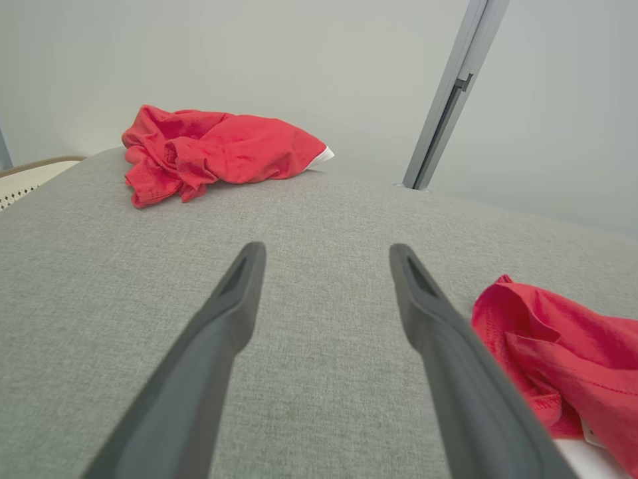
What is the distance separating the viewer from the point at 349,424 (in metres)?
0.19

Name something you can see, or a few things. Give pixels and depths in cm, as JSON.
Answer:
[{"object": "jersey", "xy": [611, 372], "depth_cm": 18.2}]

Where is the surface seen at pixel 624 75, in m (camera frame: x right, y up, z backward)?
(0.613, 0.330, -0.586)

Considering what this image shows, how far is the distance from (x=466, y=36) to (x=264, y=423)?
70.7cm

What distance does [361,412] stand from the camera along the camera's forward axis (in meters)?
0.20

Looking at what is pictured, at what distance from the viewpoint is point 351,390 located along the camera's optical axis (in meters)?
0.20

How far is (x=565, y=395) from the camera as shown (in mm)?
187

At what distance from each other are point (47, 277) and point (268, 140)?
10.10 inches

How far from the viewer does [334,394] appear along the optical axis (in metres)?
0.20

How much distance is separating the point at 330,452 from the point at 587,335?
0.18m

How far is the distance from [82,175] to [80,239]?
0.466 feet

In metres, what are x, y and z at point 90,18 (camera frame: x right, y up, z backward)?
(-0.450, 0.434, -0.629)

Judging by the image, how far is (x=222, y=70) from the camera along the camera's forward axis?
666mm

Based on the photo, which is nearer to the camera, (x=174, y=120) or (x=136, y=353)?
(x=136, y=353)

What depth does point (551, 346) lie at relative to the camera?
19.7 cm

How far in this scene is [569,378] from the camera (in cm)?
18.3

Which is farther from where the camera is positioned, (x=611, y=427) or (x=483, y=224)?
(x=483, y=224)
